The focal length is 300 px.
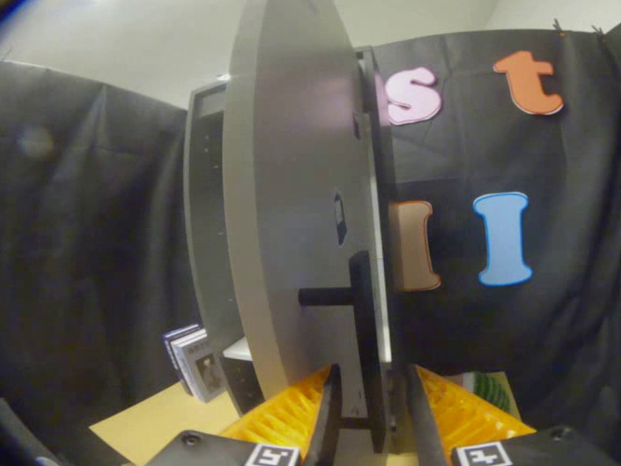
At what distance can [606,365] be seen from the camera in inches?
18.78

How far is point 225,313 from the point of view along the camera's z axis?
0.624 m

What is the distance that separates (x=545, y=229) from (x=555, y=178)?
16.7 centimetres

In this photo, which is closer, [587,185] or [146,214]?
[587,185]

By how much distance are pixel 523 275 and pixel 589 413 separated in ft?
2.150

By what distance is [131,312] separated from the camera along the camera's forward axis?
0.891m

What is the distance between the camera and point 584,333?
21.89 inches

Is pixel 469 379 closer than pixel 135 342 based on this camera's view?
Yes

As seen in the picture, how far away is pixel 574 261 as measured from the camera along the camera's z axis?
572 millimetres

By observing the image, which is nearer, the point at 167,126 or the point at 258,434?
the point at 258,434

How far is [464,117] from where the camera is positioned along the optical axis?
2.432 feet

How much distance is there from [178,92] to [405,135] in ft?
3.721

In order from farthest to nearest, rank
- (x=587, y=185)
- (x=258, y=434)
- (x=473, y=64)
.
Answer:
1. (x=473, y=64)
2. (x=587, y=185)
3. (x=258, y=434)

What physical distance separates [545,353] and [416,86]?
1.033m

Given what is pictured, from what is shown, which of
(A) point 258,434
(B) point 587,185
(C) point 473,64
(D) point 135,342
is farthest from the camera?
(D) point 135,342

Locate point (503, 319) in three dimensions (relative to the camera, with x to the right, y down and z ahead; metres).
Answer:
(0.548, 0.291, 0.721)

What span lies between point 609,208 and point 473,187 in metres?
0.401

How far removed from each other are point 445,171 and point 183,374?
1.079m

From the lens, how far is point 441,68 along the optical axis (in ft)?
2.475

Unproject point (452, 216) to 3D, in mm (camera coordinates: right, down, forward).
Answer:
(397, -58, 795)

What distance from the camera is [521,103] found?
633mm

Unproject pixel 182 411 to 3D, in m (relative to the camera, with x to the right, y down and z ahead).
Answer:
(-0.456, 0.626, 0.754)

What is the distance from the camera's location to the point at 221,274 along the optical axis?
0.640 m
